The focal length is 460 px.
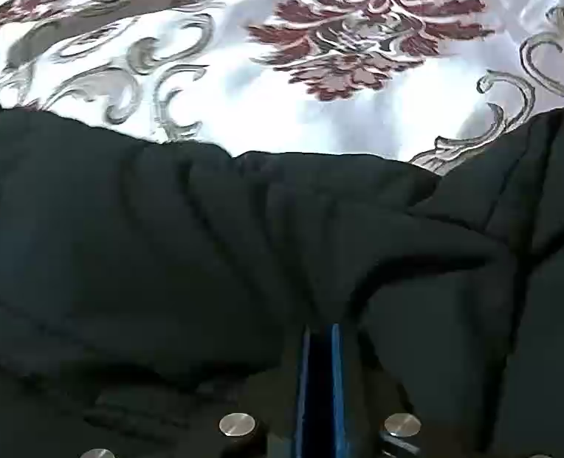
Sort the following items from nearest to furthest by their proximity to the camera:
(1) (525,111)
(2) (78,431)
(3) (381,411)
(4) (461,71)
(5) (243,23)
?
(3) (381,411) < (2) (78,431) < (1) (525,111) < (4) (461,71) < (5) (243,23)

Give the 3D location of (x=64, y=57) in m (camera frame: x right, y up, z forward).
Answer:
(-0.168, 0.129, 0.303)

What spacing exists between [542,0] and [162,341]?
1.042 feet

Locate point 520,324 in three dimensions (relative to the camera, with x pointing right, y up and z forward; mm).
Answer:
(65, -26, 111)

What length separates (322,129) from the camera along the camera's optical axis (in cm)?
21.5

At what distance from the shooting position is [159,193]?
0.470 ft

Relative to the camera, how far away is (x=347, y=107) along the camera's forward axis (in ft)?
0.724

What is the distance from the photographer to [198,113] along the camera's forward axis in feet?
0.802

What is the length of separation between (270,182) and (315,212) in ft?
0.065

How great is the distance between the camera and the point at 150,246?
13.5 cm

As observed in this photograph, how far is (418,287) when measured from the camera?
0.392 ft

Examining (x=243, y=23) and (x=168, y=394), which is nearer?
(x=168, y=394)

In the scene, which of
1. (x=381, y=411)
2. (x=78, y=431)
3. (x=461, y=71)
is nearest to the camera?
(x=381, y=411)

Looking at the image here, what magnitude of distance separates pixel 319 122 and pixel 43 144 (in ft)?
0.421

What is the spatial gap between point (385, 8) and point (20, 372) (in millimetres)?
294

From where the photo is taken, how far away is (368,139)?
201mm

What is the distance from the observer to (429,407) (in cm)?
10.2

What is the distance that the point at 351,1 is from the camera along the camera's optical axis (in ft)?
0.964

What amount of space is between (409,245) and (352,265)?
1.7 cm

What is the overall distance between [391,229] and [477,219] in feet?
0.086

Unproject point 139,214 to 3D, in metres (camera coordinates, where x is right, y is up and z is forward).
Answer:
(-0.045, 0.004, 0.140)

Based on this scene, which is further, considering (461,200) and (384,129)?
(384,129)

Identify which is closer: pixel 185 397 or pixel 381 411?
pixel 381 411
